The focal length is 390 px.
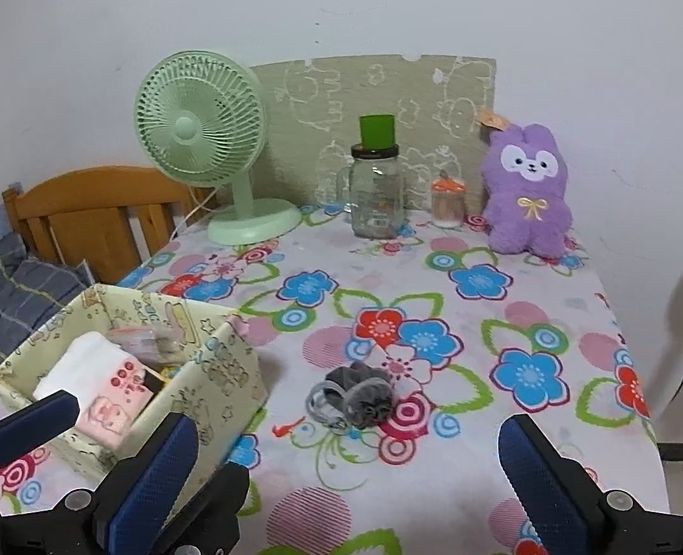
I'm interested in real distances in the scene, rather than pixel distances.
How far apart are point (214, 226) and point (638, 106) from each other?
0.78 m

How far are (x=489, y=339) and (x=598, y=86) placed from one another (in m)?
0.49

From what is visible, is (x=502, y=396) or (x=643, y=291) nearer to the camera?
(x=502, y=396)

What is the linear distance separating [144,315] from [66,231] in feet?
3.12

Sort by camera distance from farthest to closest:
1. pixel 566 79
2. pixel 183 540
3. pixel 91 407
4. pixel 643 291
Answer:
1. pixel 643 291
2. pixel 566 79
3. pixel 91 407
4. pixel 183 540

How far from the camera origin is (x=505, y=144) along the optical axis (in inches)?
21.56

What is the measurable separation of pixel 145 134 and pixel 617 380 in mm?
702

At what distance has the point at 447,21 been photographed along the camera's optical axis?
524 millimetres

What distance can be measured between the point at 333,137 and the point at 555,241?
42.2 centimetres

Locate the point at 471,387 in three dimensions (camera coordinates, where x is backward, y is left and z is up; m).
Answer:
(-0.330, -0.117, -0.098)

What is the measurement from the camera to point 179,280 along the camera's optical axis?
545mm

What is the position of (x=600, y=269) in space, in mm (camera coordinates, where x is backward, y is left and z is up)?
(-644, -504, 26)

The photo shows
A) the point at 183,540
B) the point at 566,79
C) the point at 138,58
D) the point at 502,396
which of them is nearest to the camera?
the point at 183,540

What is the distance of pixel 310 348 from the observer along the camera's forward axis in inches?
15.53

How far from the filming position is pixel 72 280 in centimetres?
93.1

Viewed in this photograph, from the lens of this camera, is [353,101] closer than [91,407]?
No

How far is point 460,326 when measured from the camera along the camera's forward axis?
40.5cm

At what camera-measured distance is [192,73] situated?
457 mm

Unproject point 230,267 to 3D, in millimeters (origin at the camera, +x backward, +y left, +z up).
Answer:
(-562, 164, 15)

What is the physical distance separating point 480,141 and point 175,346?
0.56 m

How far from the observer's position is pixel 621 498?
60mm

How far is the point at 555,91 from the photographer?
0.53 meters

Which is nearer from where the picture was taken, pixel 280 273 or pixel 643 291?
pixel 280 273
